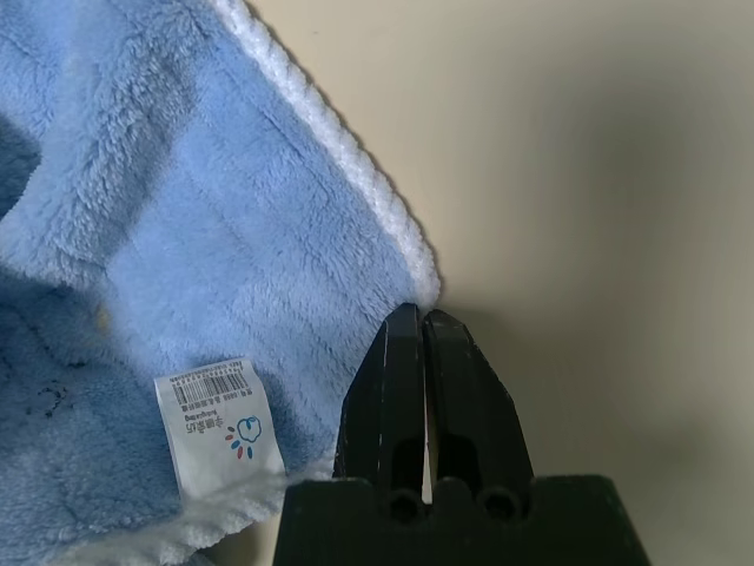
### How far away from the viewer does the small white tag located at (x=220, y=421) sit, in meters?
Looks like 0.115 meters.

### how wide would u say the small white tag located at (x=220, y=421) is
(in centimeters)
Best guess: 2.5 centimeters.

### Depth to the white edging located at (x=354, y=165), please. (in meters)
Maybe 0.114 meters.

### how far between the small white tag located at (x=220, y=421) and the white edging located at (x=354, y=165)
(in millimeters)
roughly 71 millimeters

